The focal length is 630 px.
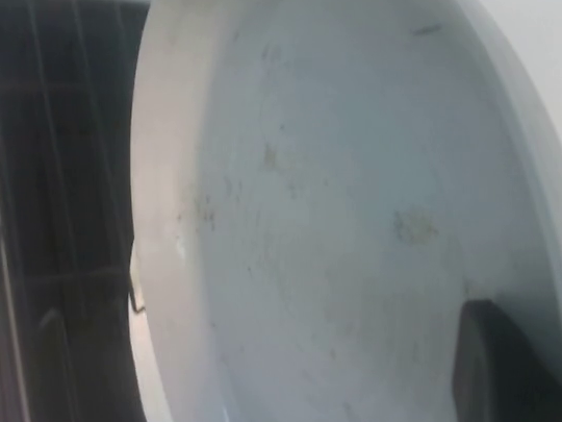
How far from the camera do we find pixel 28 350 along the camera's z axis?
0.339 meters

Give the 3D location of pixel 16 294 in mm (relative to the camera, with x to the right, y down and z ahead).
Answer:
(-144, 46, 346)

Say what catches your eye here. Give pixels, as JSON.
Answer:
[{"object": "plate", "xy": [348, 229]}]

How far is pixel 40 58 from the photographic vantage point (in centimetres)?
40.7

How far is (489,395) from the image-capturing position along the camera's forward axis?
81 mm

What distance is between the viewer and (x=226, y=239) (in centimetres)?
21.8

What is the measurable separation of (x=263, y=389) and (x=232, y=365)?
0.018 metres

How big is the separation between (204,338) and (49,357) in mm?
152

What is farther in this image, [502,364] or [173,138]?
[173,138]

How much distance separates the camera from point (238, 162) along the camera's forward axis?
0.206 m

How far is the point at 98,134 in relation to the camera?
1.332 ft

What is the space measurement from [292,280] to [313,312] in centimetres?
1.2

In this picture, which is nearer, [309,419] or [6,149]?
[309,419]

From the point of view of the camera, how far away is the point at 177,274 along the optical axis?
9.28 inches

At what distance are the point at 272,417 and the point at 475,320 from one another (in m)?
0.120

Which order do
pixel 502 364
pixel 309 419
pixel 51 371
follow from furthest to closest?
pixel 51 371 > pixel 309 419 > pixel 502 364

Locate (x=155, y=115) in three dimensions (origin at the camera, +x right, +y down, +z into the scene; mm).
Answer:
(-45, -34, 226)

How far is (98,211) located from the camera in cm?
38.6
